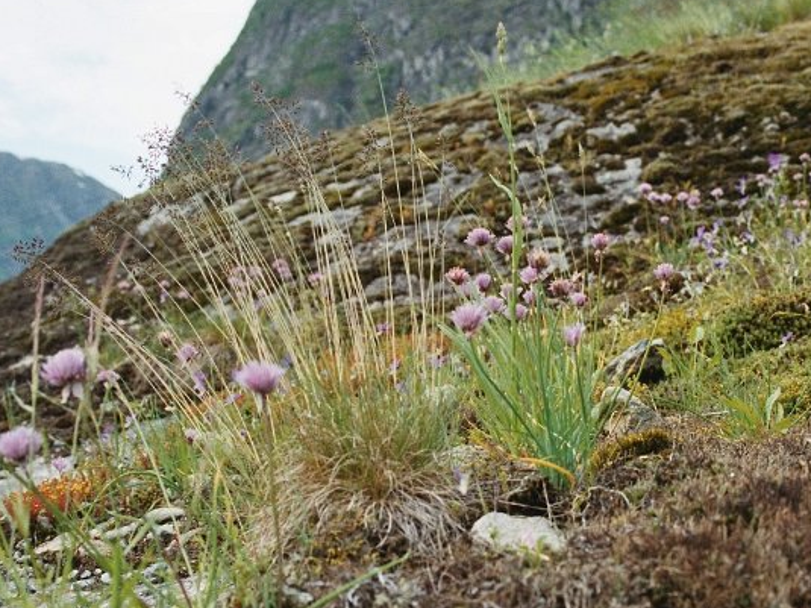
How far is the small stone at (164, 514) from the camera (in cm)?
362.2
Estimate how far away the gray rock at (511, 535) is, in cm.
237.3
